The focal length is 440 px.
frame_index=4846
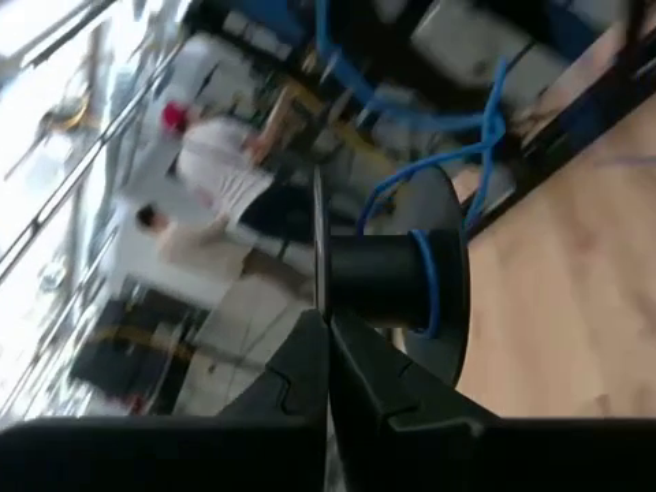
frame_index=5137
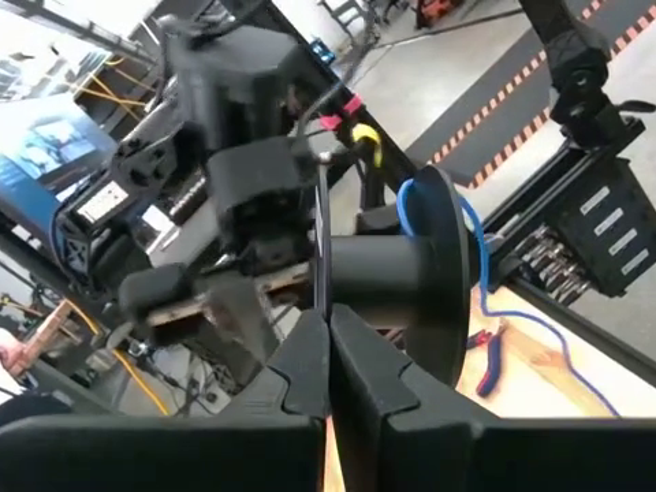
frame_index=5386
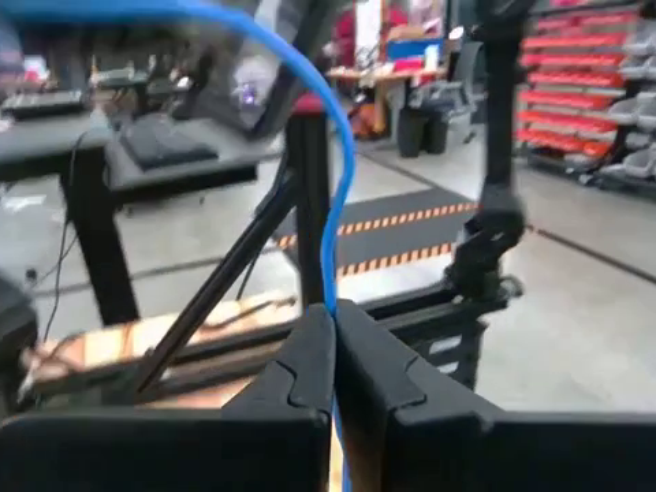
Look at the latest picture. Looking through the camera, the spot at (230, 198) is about one hundred thirty-eight inches away.
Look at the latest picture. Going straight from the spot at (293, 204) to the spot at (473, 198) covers one hundred twenty inches.
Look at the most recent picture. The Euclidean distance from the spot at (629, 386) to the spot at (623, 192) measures ninety-two inches.
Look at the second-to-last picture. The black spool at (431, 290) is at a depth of five inches.
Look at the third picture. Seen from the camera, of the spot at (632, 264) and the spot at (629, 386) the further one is the spot at (632, 264).
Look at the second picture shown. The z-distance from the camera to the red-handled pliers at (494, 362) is twenty-one inches.
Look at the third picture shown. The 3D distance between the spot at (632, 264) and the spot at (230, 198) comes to one hundred four inches.
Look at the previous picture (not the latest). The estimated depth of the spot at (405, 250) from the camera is six inches.
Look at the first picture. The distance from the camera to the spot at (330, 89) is forty-one inches.
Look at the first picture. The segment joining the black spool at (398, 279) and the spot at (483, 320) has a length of twenty-two inches.
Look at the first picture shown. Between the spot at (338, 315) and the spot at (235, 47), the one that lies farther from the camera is the spot at (235, 47).
